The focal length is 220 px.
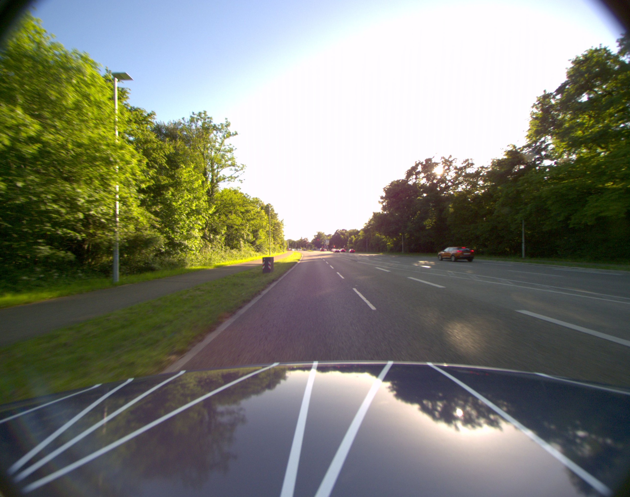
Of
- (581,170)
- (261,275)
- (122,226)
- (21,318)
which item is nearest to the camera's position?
(21,318)

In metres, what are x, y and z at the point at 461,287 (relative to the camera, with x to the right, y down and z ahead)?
(5.79, 1.48, 8.81)

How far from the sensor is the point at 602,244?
17.2 metres

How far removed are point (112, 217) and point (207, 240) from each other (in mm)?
13382

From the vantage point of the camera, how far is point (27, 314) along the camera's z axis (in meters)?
5.66

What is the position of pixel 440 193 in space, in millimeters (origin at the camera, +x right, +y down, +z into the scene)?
(21020, -9840, 37501)

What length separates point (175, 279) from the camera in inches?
465

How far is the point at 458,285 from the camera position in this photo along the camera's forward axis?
30.9 ft

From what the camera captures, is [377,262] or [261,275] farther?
[377,262]

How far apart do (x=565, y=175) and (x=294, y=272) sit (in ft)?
70.2

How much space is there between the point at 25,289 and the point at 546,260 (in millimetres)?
34424

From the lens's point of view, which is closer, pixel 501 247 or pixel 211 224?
pixel 211 224

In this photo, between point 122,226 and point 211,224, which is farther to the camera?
point 211,224

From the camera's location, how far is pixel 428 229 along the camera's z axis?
4418 cm

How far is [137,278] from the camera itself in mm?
10767

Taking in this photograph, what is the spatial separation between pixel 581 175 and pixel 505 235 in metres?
10.3

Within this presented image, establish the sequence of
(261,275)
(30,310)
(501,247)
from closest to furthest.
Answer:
(30,310) → (261,275) → (501,247)

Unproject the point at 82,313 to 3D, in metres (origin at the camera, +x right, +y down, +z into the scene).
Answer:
(-6.19, 1.66, 5.85)

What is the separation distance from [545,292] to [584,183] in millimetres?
14636

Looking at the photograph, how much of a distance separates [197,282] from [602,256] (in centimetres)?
2851

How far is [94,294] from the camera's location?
7.82 meters

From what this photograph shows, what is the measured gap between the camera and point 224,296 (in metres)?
7.99

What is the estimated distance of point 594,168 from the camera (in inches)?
601
